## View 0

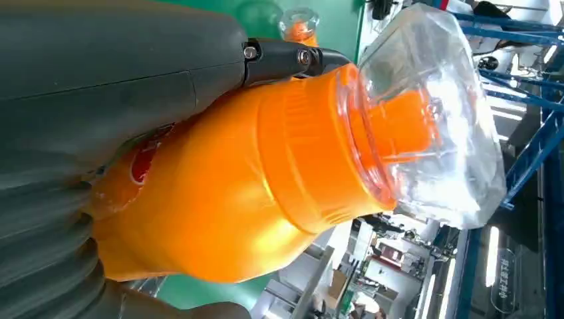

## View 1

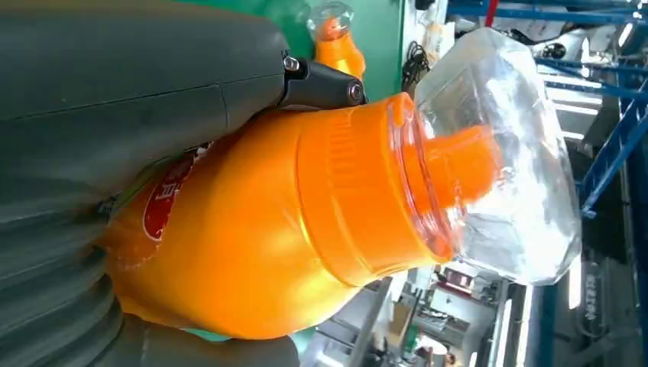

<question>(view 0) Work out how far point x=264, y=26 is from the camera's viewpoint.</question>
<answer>Around 39.2 cm.</answer>
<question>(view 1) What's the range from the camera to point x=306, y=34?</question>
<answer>Point x=306, y=34 sits about 42.6 cm away.</answer>
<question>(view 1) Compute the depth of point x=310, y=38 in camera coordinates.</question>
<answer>Looks like 43.4 cm.</answer>
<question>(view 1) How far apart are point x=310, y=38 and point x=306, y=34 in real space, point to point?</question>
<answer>Roughly 0.9 cm.</answer>
